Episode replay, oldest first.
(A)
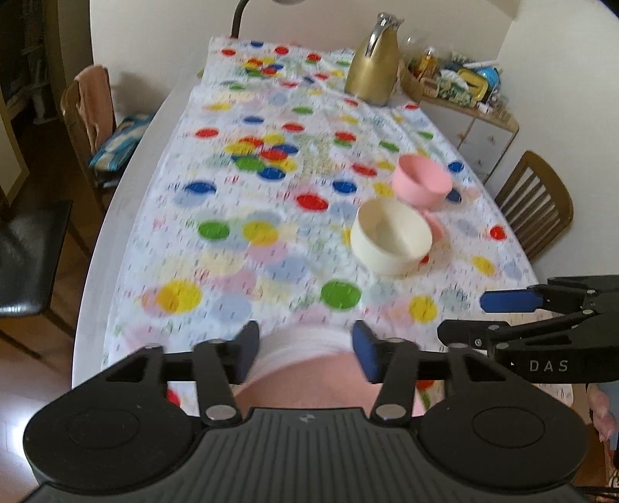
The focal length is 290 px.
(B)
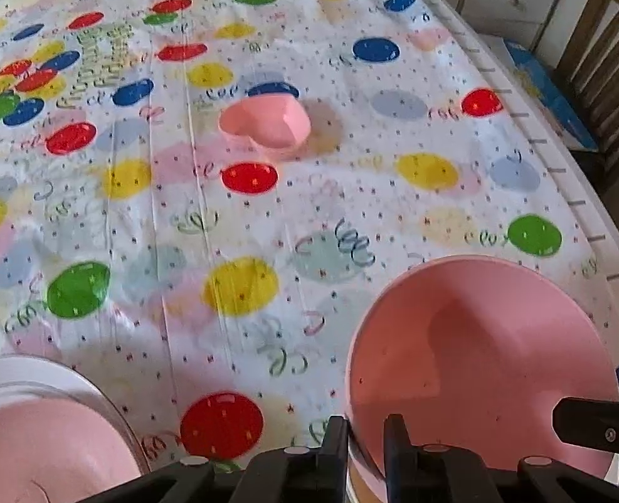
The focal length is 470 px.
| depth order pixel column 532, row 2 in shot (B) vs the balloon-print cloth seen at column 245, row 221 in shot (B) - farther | pixel column 532, row 2 in shot (B) |
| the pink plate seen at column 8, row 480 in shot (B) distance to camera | 0.213 m |
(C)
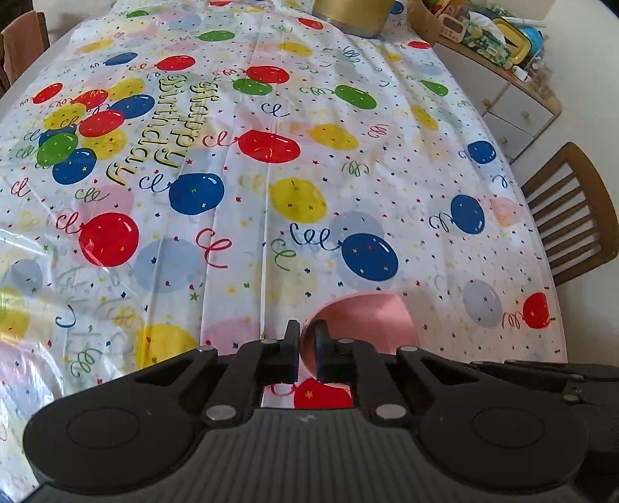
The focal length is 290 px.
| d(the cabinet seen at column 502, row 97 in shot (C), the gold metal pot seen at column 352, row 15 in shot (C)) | 0.568 m |
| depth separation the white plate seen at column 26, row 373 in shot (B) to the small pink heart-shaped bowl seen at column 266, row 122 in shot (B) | 0.153 m |
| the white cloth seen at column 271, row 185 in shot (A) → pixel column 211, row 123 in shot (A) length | 0.245 m |
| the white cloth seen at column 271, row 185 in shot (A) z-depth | 0.459 m |
